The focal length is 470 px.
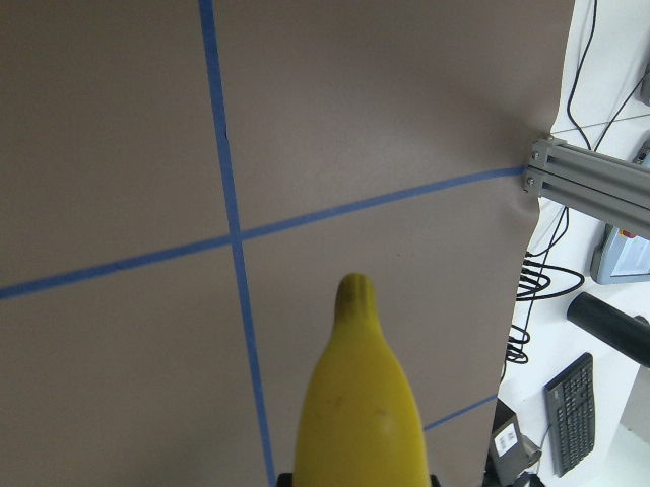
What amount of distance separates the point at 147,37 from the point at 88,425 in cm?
35.5

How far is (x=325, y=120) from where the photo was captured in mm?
431

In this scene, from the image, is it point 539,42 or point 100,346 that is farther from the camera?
point 539,42

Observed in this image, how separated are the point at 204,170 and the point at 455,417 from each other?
0.577 m

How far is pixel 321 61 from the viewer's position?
405mm

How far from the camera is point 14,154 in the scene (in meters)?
0.331

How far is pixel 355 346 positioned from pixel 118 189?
0.290 metres

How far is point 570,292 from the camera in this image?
88.0 cm

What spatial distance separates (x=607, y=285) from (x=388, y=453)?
105.3 centimetres

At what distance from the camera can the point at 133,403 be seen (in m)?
0.462

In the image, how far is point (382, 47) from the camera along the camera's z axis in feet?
1.399

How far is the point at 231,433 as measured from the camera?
21.25 inches

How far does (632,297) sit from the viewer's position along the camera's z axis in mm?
1077

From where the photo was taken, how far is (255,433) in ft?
1.831

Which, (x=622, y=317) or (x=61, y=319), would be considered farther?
(x=622, y=317)

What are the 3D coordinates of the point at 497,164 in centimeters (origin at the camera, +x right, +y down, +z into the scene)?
(20.2, -9.5, 55.5)

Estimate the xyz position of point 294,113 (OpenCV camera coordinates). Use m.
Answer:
(-0.027, -0.116, 0.414)

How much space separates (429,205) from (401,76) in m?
0.150

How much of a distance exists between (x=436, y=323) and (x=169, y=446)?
0.356 meters

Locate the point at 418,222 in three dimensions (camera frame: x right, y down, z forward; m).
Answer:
(0.107, -0.026, 0.537)

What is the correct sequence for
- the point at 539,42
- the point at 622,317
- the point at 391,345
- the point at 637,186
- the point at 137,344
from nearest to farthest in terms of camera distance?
the point at 137,344 → the point at 637,186 → the point at 539,42 → the point at 391,345 → the point at 622,317

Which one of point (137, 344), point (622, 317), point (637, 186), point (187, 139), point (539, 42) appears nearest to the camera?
point (187, 139)
